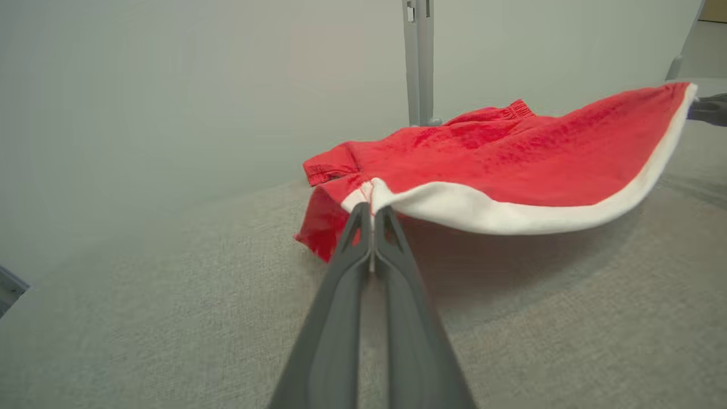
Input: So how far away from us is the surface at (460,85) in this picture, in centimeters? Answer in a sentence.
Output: The camera is 65 cm from the surface at (460,85).
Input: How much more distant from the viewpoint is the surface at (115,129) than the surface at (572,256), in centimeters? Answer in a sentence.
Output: The surface at (115,129) is farther by 30 cm.
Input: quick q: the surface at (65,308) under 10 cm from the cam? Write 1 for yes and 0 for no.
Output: 0
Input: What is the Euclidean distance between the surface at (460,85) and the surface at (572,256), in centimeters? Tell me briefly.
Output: Roughly 57 cm.
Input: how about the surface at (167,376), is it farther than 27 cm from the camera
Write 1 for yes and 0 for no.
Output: 0
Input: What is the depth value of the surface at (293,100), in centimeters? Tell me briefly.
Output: Roughly 55 cm from the viewpoint.
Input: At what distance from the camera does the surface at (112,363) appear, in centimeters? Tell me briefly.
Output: Roughly 16 cm.
